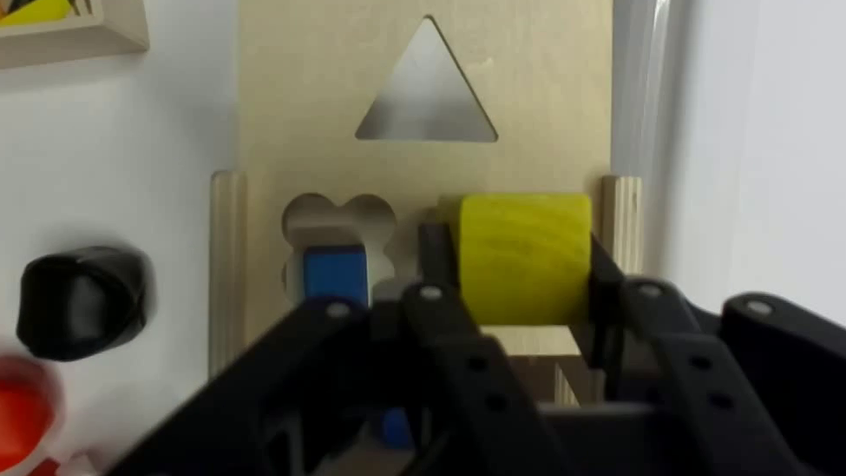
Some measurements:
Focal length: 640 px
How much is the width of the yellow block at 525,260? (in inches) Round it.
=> about 1 in
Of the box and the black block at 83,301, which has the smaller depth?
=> the box
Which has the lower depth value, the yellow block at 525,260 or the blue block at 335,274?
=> the yellow block
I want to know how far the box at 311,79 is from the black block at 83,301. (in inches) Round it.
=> about 7 in
